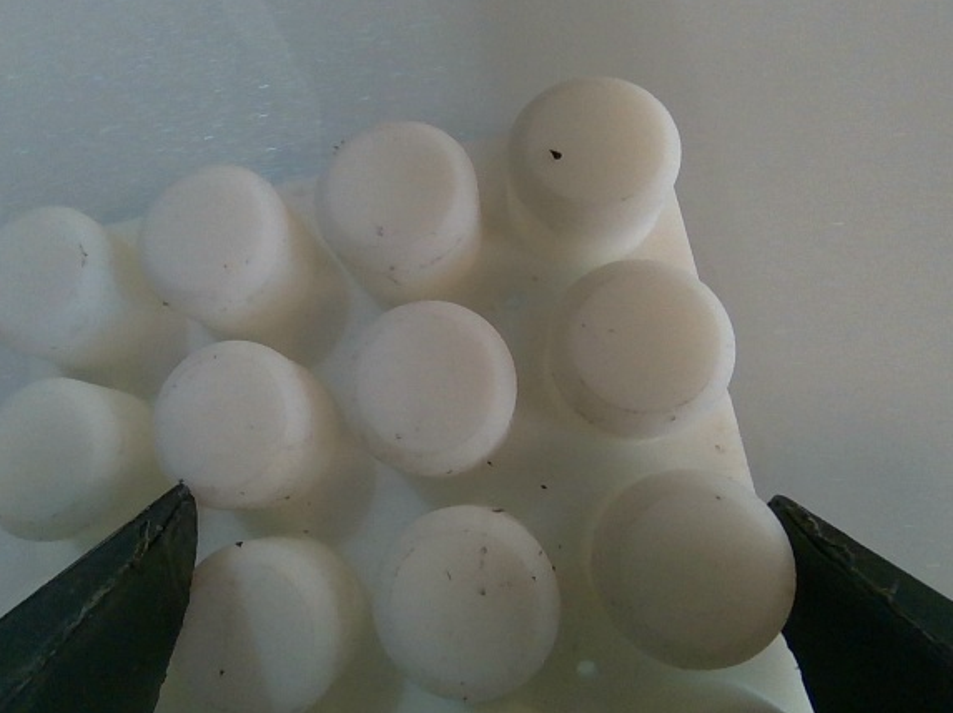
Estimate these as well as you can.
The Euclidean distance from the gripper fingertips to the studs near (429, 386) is 2cm.
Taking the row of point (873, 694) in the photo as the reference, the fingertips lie above it.
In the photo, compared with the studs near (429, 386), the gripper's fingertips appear lower.
